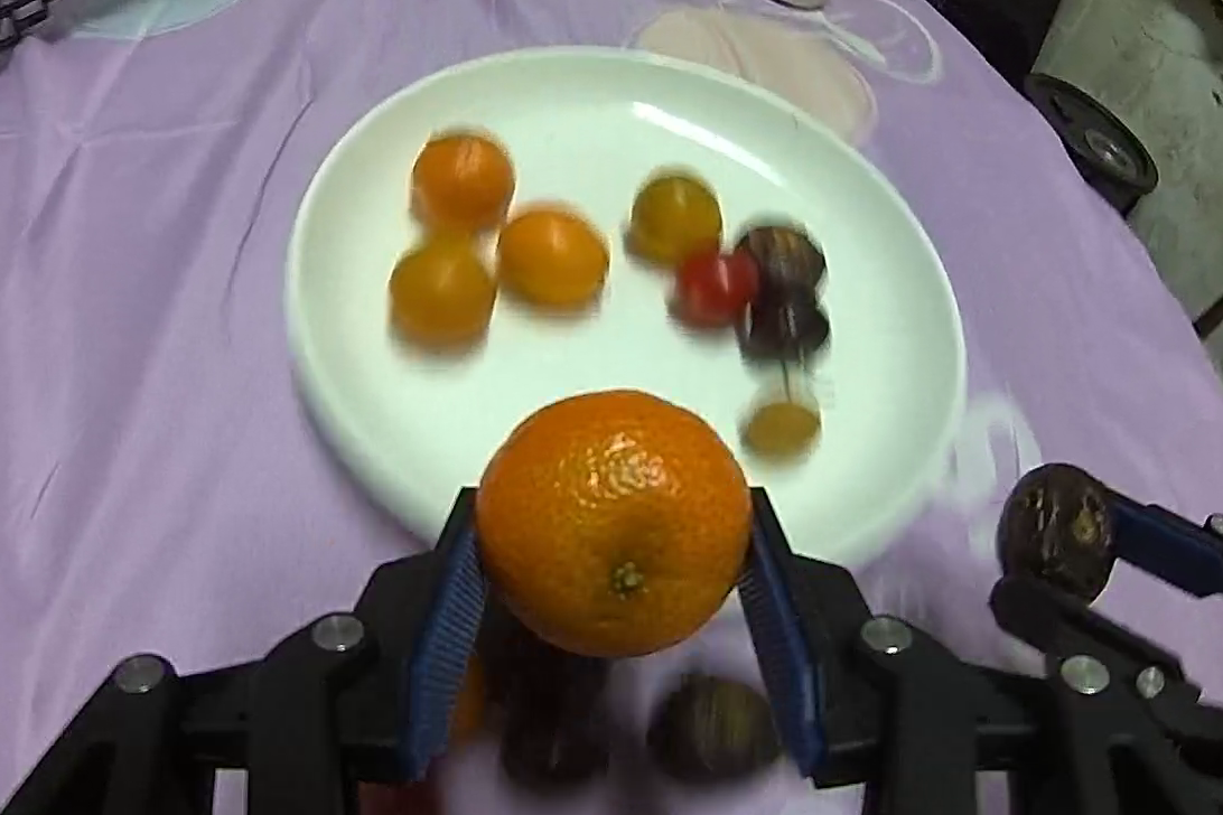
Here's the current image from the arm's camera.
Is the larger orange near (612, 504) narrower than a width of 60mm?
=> yes
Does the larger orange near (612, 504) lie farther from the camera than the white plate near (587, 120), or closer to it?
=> closer
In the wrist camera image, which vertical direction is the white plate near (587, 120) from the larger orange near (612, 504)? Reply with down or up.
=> up
